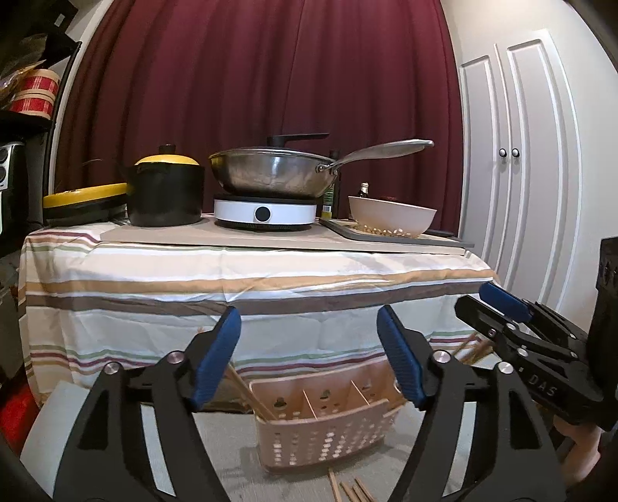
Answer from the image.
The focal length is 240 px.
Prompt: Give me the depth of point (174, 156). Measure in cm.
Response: Roughly 45.5 cm.

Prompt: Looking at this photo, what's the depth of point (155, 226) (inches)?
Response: The camera is 18.0 in from point (155, 226).

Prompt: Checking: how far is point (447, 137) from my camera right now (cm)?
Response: Around 76.8 cm.

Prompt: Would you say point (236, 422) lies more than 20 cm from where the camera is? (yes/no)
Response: yes

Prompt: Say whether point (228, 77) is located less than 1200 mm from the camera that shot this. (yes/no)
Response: yes

